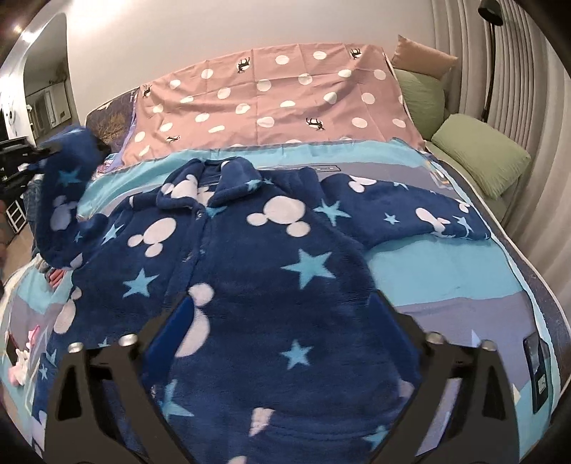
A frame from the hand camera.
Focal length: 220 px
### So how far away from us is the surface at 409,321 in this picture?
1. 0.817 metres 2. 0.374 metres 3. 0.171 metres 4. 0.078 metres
4. 0.078 metres

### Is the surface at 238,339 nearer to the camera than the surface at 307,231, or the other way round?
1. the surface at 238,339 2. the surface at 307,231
1. the surface at 238,339

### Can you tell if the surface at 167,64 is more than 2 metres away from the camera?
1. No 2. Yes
1. No

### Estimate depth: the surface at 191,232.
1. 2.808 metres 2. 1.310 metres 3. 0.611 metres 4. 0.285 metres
4. 0.285 metres

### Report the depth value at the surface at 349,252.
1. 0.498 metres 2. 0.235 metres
2. 0.235 metres

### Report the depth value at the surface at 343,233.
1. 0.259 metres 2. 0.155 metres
1. 0.259 metres

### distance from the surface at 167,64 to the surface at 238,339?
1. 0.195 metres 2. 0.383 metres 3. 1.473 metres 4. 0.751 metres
3. 1.473 metres

